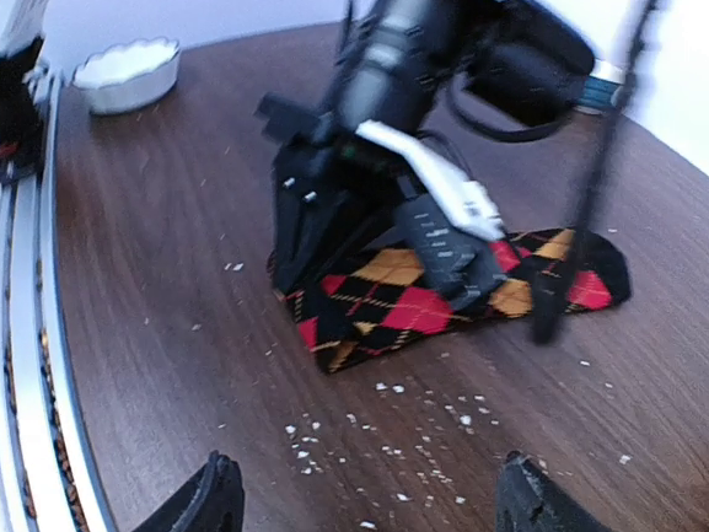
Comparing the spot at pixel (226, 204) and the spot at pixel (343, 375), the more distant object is the spot at pixel (226, 204).
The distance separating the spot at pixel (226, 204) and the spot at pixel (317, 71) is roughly 0.272m.
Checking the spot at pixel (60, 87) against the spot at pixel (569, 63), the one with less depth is the spot at pixel (569, 63).
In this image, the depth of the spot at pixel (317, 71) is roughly 0.488m.
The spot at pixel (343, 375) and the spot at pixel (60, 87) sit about 0.596m from each other.
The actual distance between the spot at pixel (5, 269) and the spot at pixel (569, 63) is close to 0.415m.
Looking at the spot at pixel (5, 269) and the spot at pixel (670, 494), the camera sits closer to the spot at pixel (670, 494).
